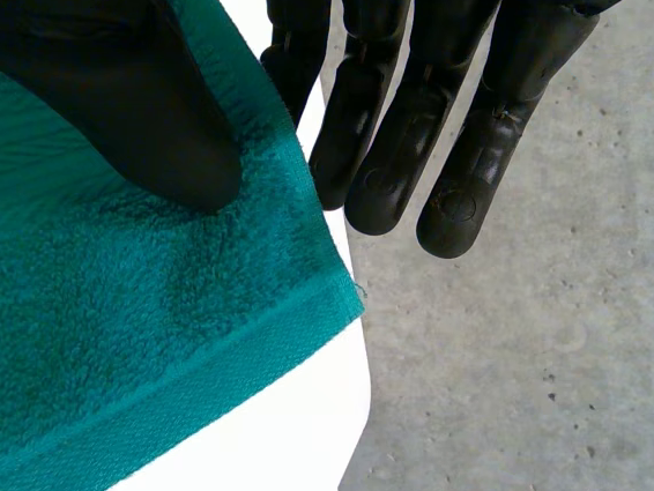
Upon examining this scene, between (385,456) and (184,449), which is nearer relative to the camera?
(184,449)

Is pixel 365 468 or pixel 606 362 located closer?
pixel 606 362

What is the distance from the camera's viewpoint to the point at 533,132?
1.583 feet

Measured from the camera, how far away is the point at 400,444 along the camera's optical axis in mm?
595

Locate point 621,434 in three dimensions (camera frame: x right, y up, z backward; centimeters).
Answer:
(32.2, -20.8, -50.9)

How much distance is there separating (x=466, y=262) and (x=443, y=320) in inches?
2.97

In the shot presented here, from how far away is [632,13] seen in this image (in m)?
0.439

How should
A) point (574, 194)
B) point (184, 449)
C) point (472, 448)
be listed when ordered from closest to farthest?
point (184, 449)
point (574, 194)
point (472, 448)

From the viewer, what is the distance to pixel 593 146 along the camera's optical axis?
469mm

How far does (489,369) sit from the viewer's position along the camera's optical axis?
54.1 cm

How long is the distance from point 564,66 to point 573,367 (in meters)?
0.321

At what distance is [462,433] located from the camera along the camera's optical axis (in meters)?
0.565

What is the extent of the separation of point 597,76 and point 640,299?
231 mm

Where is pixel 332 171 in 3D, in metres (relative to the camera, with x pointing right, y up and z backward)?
(0.001, 0.022, -0.135)

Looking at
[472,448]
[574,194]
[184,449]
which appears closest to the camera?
[184,449]

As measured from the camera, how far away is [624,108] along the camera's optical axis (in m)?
0.455

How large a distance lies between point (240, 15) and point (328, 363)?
0.315 metres

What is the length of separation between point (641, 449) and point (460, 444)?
0.189 meters

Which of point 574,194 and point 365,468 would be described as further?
point 365,468

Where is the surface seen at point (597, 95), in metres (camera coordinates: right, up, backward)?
(0.269, 0.149, -0.459)

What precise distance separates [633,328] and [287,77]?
50.3 centimetres

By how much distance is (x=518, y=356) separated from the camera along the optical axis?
0.528 metres

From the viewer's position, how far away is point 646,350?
487mm
